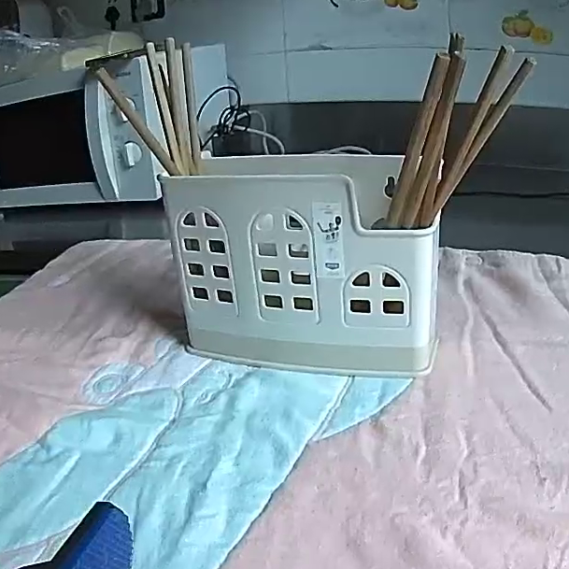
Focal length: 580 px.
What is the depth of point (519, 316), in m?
0.473
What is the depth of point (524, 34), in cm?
93.3
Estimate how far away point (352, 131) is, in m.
1.088
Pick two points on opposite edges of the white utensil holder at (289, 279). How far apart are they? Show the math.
Physical size ~ 15.6 cm
Edge pixels: (299, 155), (299, 369)
Size in the image = 369 - 155 = 214 px
